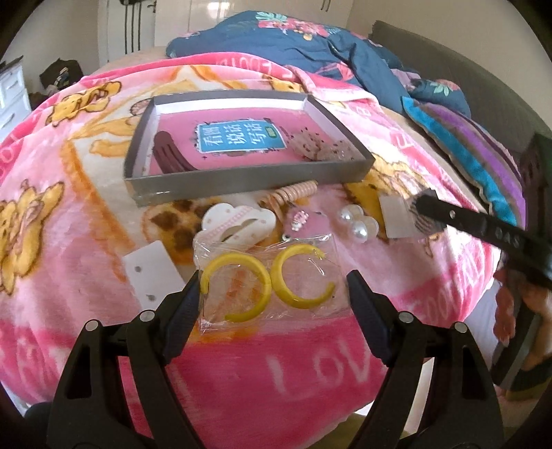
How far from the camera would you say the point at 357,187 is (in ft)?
0.911

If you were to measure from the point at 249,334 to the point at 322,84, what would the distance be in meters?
0.585

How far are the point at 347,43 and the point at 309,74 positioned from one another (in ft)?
0.703

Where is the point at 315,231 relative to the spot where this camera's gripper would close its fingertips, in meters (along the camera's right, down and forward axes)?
(0.035, -0.025, 0.053)

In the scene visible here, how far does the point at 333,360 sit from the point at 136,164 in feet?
0.909

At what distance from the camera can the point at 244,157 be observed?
0.262 m

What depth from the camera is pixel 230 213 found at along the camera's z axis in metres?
0.169

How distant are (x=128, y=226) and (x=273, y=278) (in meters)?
0.158

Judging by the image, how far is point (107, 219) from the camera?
168 millimetres

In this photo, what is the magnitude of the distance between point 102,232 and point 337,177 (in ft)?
0.911

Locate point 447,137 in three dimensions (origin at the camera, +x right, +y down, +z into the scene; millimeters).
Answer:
(535, -256, 465)

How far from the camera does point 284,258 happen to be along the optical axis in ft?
0.353

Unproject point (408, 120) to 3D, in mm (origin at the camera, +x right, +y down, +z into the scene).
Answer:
(471, -353, 589)

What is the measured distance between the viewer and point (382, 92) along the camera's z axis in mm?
567

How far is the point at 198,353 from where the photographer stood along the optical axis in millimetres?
121

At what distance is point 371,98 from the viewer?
521 millimetres

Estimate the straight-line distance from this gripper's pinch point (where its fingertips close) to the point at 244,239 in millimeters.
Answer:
43

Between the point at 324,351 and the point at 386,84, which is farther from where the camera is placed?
the point at 386,84

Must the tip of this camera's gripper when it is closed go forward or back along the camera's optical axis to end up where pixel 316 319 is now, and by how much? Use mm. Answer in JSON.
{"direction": "forward", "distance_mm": 22}

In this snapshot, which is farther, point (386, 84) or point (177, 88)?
point (386, 84)

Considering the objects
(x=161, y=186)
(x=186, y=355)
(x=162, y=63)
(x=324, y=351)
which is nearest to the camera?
(x=186, y=355)

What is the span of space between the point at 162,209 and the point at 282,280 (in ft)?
0.500

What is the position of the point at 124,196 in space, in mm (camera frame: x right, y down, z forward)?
(-167, -26, 191)

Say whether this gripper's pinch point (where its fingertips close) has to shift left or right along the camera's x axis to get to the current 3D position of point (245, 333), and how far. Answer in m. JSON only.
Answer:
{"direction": "left", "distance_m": 0.022}

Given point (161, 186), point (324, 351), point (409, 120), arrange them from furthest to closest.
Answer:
point (409, 120) > point (161, 186) > point (324, 351)

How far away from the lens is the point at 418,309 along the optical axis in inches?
6.92
